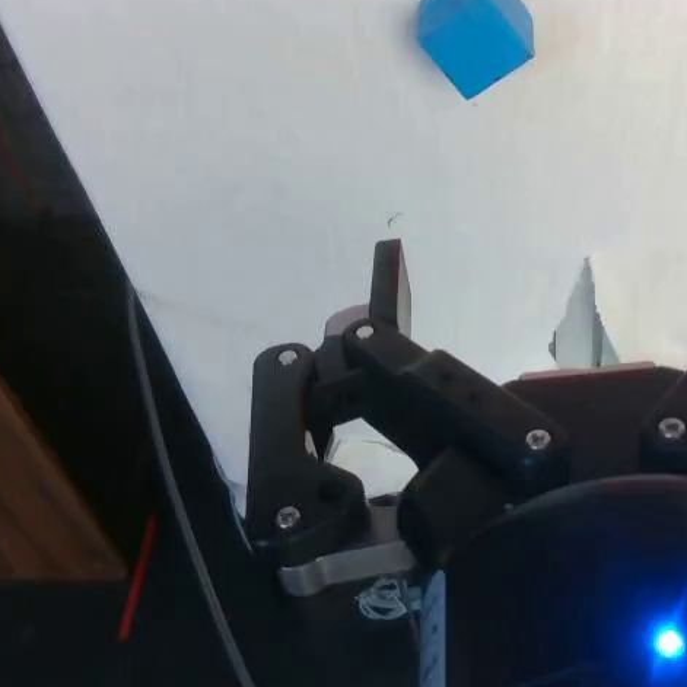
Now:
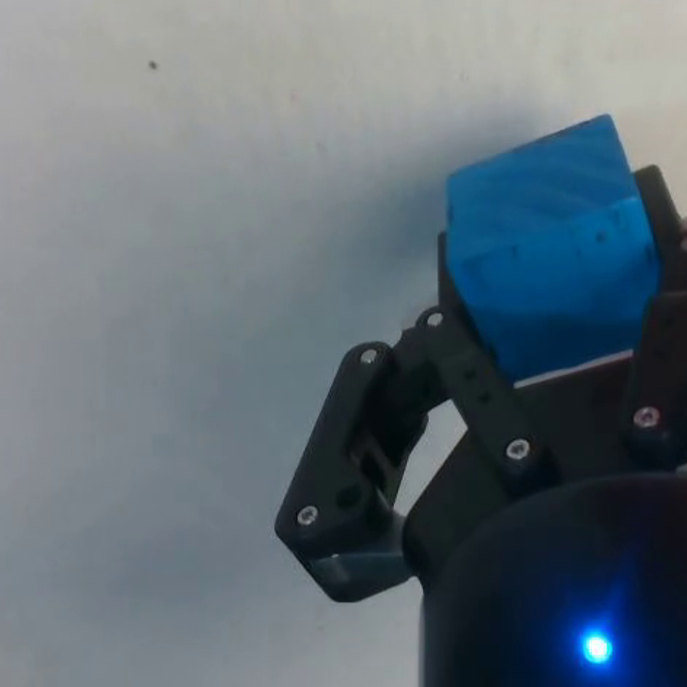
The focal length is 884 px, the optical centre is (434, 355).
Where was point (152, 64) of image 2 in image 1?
out of view
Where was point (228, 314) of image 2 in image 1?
[303, 71]
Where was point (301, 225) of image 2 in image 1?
[340, 13]
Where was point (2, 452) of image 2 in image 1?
[182, 165]
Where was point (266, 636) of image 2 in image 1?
[342, 289]
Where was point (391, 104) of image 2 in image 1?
out of view
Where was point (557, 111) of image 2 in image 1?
out of view
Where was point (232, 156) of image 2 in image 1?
out of view
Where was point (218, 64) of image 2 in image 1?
out of view
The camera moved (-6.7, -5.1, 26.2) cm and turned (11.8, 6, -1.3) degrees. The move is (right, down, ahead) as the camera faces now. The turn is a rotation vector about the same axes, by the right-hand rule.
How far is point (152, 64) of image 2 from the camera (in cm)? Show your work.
In image 1: out of view, so can't triangulate
Estimated depth ≈ 27.8 cm
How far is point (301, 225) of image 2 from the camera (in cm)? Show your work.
In image 1: (340, 13)
Lens distortion: small
Corrected for the turn = (340, 13) rotated by (-11.8, -6, 1.3) degrees = (258, 203)
Disparity in x = 258 − 301 = -43 px
Pixels from centre = 258 − 434 = -176 px
Depth = (focal length × move right − pixels from centre × move ahead) ÷ disparity = (884 × (-6.7) − (-176) × 26.2) ÷ (-43) = (-5922.8 − (-4611.2)) ÷ (-43) = -1311.6 ÷ (-43) = 30.5 cm
